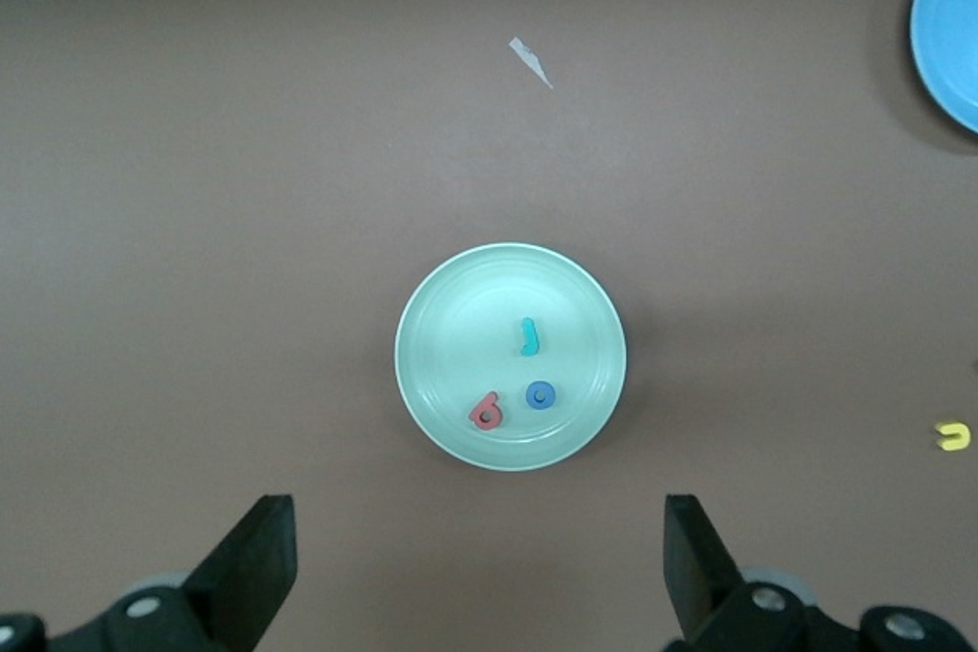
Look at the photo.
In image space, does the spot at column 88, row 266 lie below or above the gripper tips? above
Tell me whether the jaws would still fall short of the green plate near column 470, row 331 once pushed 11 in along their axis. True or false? true
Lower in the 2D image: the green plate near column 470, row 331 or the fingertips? the fingertips
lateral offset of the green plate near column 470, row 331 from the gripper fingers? left by 1.4 in
